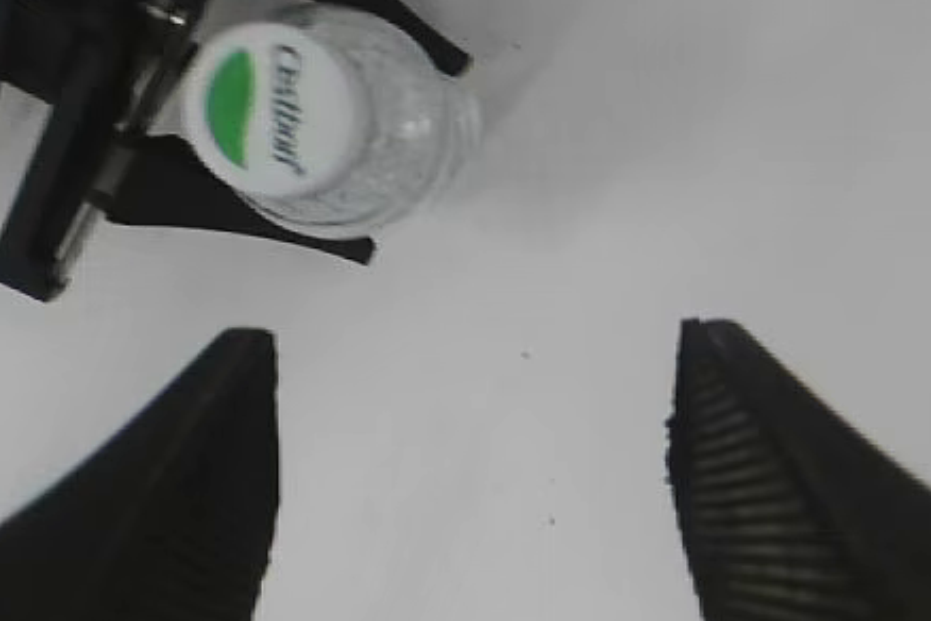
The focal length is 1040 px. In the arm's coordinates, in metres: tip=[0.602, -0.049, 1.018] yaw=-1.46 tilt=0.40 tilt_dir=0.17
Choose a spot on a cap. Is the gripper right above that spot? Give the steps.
Cap: pixel (277, 103)
Spot straight below the gripper: (485, 240)
Error right in the image ~ -0.036 m
Error up in the image ~ 0.038 m
Image right, in the arm's axes = (cos(yaw), sin(yaw)) = (cos(-1.46), sin(-1.46)) = (0.111, -0.994)
Image up, in the arm's axes = (-sin(yaw), cos(yaw)) = (0.994, 0.111)
Move = error right * image right + error up * image up = -0.036 * (0.111, -0.994) + 0.038 * (0.994, 0.111) = (0.034, 0.040) m
New position = tip + move = (0.602, -0.049) + (0.034, 0.040) = (0.636, -0.009) m
Distance to move = sqrt(0.034**2 + 0.040**2) = 0.052 m
Lined up (within 0.02 m)? 0.052 >= 0.02, so no
